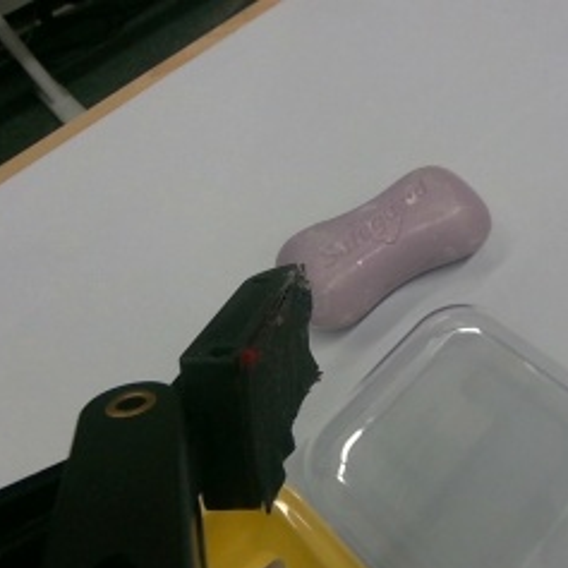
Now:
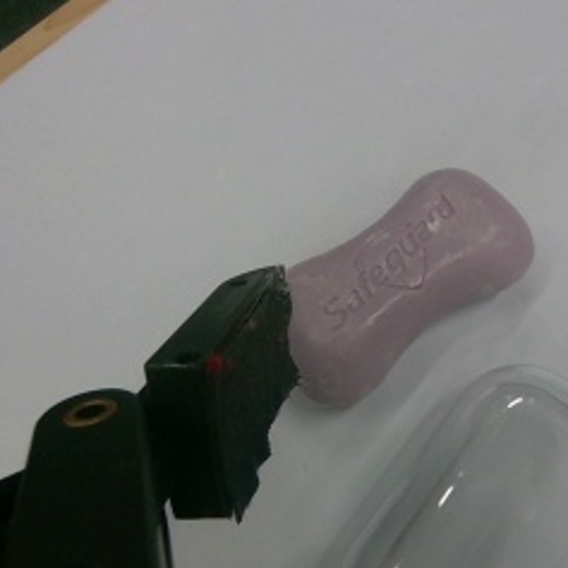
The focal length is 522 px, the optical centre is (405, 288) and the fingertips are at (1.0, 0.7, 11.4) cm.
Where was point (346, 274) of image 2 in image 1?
[341, 231]
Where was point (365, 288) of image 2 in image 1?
[354, 241]
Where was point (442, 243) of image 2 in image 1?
[415, 213]
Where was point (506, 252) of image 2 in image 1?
[466, 224]
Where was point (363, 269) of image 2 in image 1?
[354, 228]
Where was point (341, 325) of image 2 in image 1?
[332, 265]
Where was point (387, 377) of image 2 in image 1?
[365, 308]
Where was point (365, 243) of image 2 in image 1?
[359, 211]
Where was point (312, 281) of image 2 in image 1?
[316, 234]
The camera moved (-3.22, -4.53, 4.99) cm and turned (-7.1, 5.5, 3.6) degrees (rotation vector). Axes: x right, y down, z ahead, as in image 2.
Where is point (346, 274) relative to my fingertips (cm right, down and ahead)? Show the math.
In image 1: (341, 231)
Lens distortion: small
Corrected for the turn = (341, 231) rotated by (7.1, -5.5, -3.6) degrees = (282, 169)
Shift in y = 169 − 274 = -105 px
Pixels from centre = 169 − 288 = -119 px
Depth = (focal length × move down − pixels from centre × move ahead) / shift = (522 × (-4.53) − (-119) × 4.99) / (-105) = (-2364.66 − (-593.81)) / (-105) = -1770.85 / (-105) = 16.9 cm
Right of the camera = (x − centre x) × depth / focal length = (346 − 405) × 16.9 / 522 = -1.9 cm
Down from the camera = (y − centre y) × depth / focal length = (274 − 288) × 16.9 / 522 = -0.5 cm
From the fingertips = (right, down, depth) − fingertips = (-1.9, -0.5, 16.9) − (1.0, 0.7, 11.4) = (-2.9, -1.2, 5.5) cm
Would closing now pinch that exact spot? no
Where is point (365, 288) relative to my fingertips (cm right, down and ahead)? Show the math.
In image 1: (354, 241)
Lens distortion: small
Corrected for the turn = (354, 241) rotated by (7.1, -5.5, -3.6) degrees = (296, 179)
Shift in y = 179 − 288 = -109 px
Pixels from centre = 179 − 288 = -109 px
Depth = (focal length × move down − pixels from centre × move ahead) / shift = (522 × (-4.53) − (-109) × 4.99) / (-109) = (-2364.66 − (-543.91)) / (-109) = -1820.75 / (-109) = 16.7 cm
Right of the camera = (x − centre x) × depth / focal length = (365 − 405) × 16.7 / 522 = -1.3 cm
Down from the camera = (y − centre y) × depth / focal length = (288 − 288) × 16.7 / 522 = 0.0 cm
From the fingertips = (right, down, depth) − fingertips = (-1.3, 0.0, 16.7) − (1.0, 0.7, 11.4) = (-2.3, -0.7, 5.3) cm
Would closing now pinch that exact spot? no
